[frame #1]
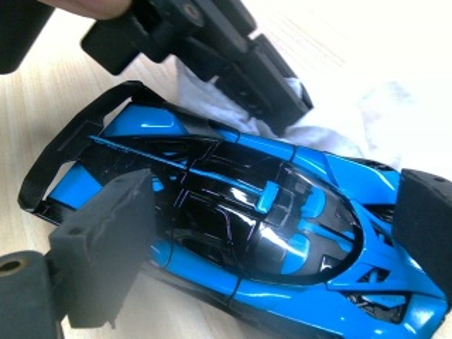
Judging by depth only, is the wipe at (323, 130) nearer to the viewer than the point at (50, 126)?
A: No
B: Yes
B
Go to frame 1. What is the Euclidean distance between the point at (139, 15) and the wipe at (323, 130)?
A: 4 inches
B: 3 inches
B
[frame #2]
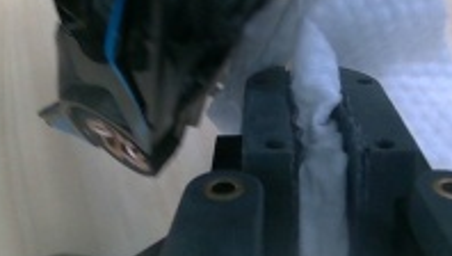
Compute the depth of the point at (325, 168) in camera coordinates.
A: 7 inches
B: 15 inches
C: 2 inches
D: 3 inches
D
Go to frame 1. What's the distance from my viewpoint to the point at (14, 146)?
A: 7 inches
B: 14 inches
A
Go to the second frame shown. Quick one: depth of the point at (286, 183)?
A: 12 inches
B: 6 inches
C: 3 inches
C
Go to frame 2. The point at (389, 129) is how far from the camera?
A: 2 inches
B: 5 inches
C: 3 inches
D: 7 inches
C
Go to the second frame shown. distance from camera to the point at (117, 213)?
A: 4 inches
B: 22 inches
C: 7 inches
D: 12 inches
C
